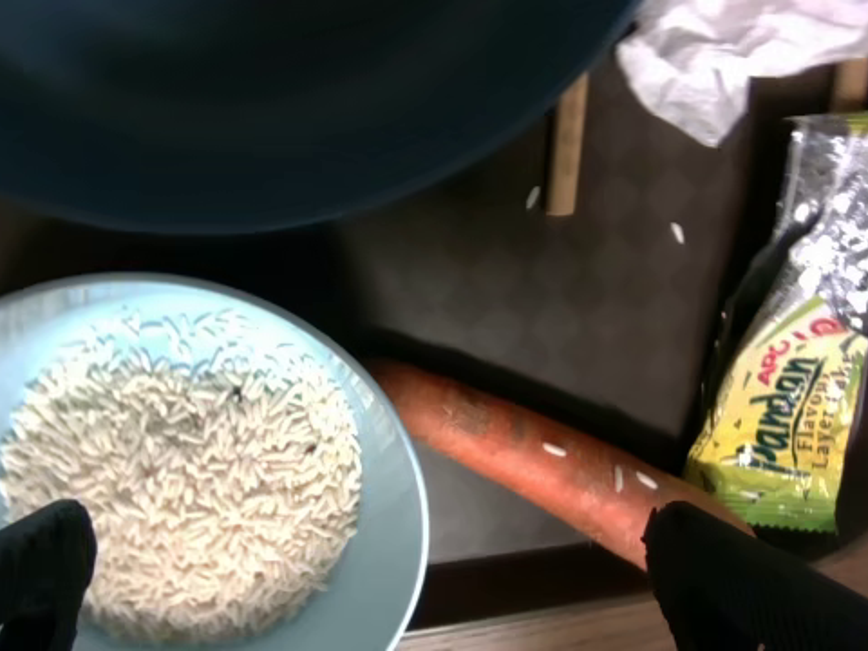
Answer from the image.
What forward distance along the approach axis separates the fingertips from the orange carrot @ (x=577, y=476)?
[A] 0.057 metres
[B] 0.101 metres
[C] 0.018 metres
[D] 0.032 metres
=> [A] 0.057 metres
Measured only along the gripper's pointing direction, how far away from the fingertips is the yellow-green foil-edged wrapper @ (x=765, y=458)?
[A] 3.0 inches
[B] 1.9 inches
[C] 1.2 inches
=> [A] 3.0 inches
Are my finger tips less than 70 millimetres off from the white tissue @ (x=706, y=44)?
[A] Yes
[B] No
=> [B] No
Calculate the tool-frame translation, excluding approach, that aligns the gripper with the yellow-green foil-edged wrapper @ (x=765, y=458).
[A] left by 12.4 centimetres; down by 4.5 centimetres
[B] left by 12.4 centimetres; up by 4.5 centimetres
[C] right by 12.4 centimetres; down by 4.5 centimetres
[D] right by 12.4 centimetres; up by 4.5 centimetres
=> [C] right by 12.4 centimetres; down by 4.5 centimetres
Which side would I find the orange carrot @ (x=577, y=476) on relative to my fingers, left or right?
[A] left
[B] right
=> [B] right
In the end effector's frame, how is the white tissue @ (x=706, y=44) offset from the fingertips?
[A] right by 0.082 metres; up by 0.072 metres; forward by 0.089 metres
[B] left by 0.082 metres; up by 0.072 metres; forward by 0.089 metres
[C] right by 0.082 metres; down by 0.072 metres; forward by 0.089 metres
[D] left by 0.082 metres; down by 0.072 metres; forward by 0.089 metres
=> [A] right by 0.082 metres; up by 0.072 metres; forward by 0.089 metres
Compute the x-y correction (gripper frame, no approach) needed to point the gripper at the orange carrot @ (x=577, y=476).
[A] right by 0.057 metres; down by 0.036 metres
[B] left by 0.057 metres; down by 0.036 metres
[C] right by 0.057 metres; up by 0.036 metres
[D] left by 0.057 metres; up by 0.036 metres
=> [A] right by 0.057 metres; down by 0.036 metres
